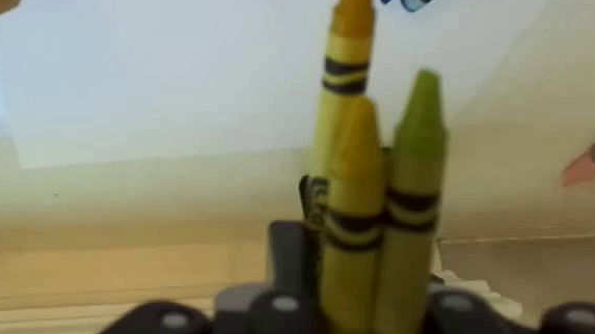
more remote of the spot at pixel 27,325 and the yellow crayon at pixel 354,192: The spot at pixel 27,325
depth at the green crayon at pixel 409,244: 0.116m
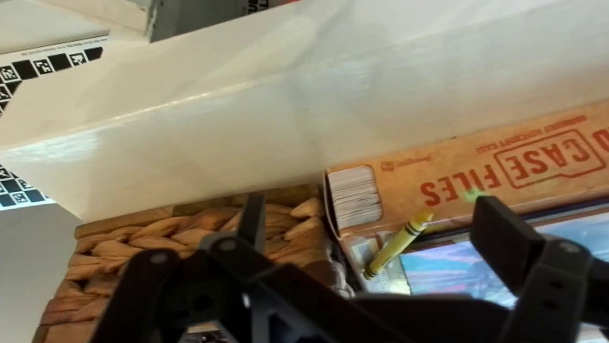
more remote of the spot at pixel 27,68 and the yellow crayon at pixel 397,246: The spot at pixel 27,68
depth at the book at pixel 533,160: 0.222m
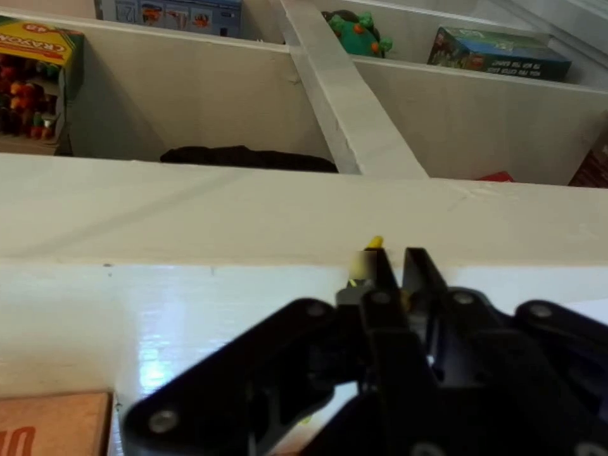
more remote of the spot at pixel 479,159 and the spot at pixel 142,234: The spot at pixel 479,159
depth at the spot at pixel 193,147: 0.547m
